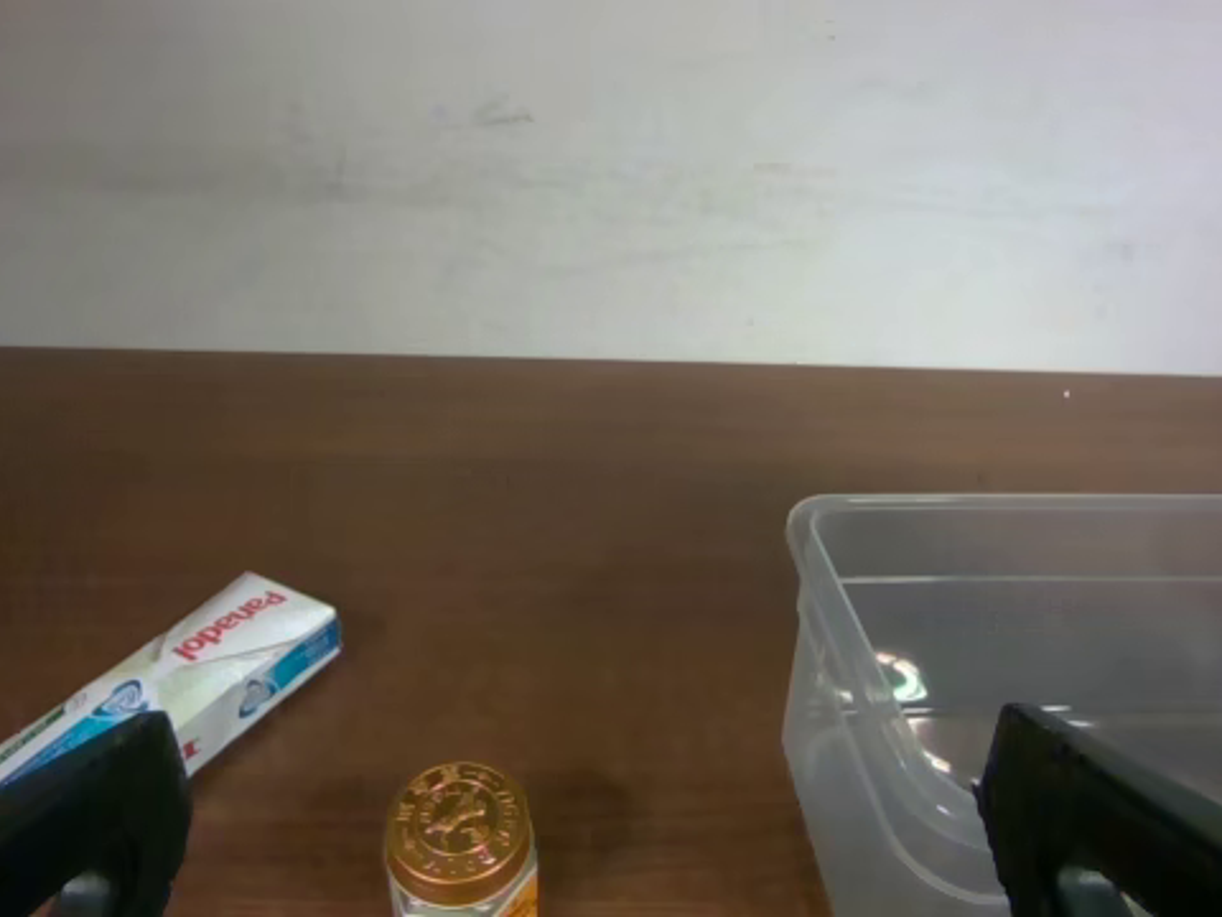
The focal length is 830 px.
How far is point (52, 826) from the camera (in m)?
0.07
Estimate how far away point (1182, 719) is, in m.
0.33
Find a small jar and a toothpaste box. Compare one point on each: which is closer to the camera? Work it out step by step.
Small jar: at (464, 867), depth: about 21.5 cm
Toothpaste box: at (248, 648), depth: about 31.1 cm
Compare the depths: 21.5 < 31.1
Closer: small jar
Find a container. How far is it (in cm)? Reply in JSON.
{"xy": [1159, 615], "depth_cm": 31.2}
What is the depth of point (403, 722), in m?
0.32
